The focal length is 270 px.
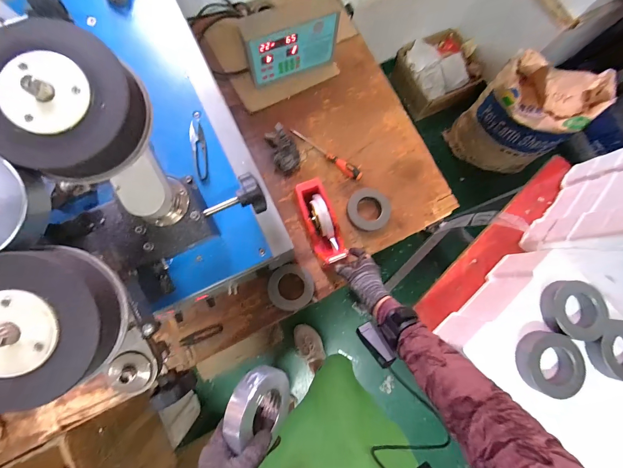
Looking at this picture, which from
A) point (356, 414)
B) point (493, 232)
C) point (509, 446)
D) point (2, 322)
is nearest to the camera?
point (2, 322)

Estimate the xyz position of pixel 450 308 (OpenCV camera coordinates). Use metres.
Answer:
(0.319, 0.172, 0.625)

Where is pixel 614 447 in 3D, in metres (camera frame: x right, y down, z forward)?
(0.641, 0.451, 0.575)

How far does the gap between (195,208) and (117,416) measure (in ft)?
2.301

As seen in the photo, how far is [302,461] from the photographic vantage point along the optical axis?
1.598 ft

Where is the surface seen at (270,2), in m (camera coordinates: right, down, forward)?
(-0.103, -0.583, 0.685)

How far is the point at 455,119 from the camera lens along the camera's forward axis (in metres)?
1.346

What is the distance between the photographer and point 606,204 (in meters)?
0.543

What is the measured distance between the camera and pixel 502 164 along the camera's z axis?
122.1 centimetres

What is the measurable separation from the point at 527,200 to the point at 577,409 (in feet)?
1.666

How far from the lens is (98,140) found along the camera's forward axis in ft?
0.800

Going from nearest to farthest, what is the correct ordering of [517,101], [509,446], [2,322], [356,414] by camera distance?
[2,322] → [509,446] → [356,414] → [517,101]

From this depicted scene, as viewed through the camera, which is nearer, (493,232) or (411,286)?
(493,232)

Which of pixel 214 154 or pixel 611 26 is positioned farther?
pixel 611 26

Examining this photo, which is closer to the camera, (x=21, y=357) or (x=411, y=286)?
(x=21, y=357)

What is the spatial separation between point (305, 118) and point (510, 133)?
2.822 feet

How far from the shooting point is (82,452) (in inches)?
23.49

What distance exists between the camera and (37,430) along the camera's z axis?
1.872 feet

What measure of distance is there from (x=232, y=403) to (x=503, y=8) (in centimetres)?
164.8

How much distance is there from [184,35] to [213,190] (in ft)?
0.912

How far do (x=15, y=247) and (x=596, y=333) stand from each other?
83.9cm

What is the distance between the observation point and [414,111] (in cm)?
131.9

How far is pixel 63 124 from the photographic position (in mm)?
240
